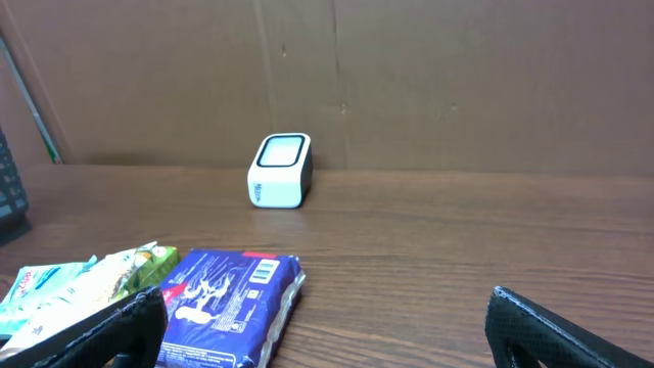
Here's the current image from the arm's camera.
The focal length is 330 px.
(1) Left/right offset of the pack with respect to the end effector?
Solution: Approximately 8.1 cm to the left.
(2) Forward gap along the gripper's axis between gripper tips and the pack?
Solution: Estimated 14.4 cm.
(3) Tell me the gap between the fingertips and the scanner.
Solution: The fingertips are 44.1 cm from the scanner.
